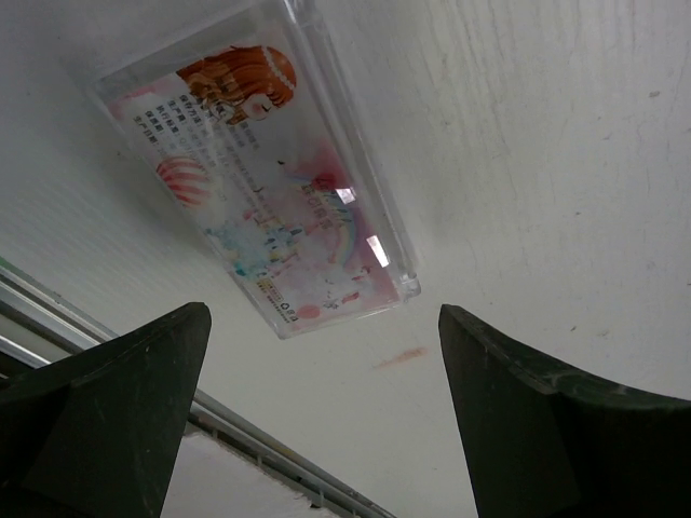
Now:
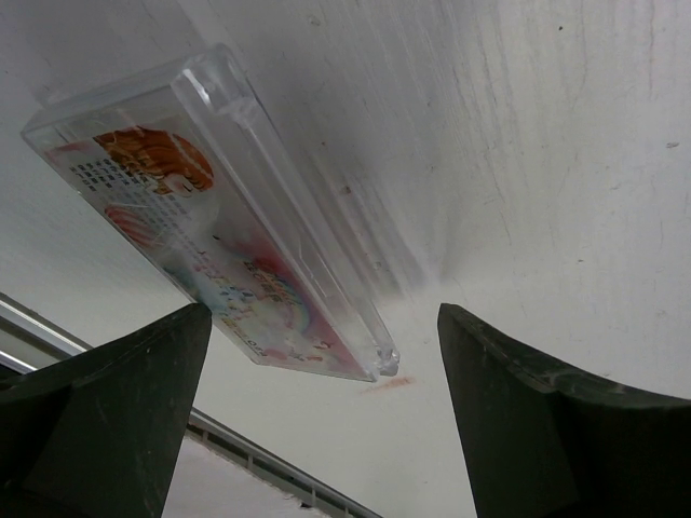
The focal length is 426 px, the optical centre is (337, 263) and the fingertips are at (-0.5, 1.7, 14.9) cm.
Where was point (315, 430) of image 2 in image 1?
[327, 417]
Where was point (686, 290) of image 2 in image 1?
[672, 240]
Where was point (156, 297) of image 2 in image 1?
[186, 271]
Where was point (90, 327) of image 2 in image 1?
[114, 311]
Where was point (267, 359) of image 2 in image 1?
[296, 325]
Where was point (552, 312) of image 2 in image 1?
[553, 269]
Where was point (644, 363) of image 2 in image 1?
[637, 320]
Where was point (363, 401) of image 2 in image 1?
[376, 377]
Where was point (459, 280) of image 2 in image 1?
[469, 238]
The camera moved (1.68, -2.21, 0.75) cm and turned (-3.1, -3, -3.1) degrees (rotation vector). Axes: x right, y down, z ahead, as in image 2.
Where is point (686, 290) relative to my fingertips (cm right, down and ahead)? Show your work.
Match in image 1: (672, 240)
Lens distortion: small
Without the rotation = (672, 240) rotated by (3.1, 3, 3.1) degrees = (712, 235)
Shift in y = 235 - 290 = -55 px
Pixels from centre = 235 - 263 = -28 px
Depth = (focal length * move down - pixels from centre * move ahead) / shift = (426 * (-2.21) - (-28) * 0.75) / (-55) = (-941.46 - (-21)) / (-55) = -920.46 / (-55) = 16.7 cm
Right of the camera ~ 13.9 cm
Down from the camera ~ 1.1 cm
Offset = (right, down, depth) - fingertips = (13.9, 1.1, 16.7) - (-0.5, 1.7, 14.9) = (14.4, -0.6, 1.8) cm
Would the fingertips close on that exact spot? no
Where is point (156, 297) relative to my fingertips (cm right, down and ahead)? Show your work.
Match in image 1: (186, 271)
Lens distortion: small
Without the rotation = (186, 271) rotated by (3.1, 3, 3.1) degrees = (211, 241)
Shift in y = 241 - 297 = -56 px
Pixels from centre = 241 - 263 = -22 px
Depth = (focal length * move down - pixels from centre * move ahead) / shift = (426 * (-2.21) - (-22) * 0.75) / (-56) = (-941.46 - (-16.5)) / (-56) = -924.96 / (-56) = 16.5 cm
Right of the camera = (x - centre x) * depth / focal length = (156 - 337) * 16.5 / 426 = -7.0 cm
Down from the camera = (y - centre y) * depth / focal length = (297 - 263) * 16.5 / 426 = 1.3 cm
Offset = (right, down, depth) - fingertips = (-7.0, 1.3, 16.5) - (-0.5, 1.7, 14.9) = (-6.5, -0.4, 1.6) cm
Would the fingertips close on that exact spot? no
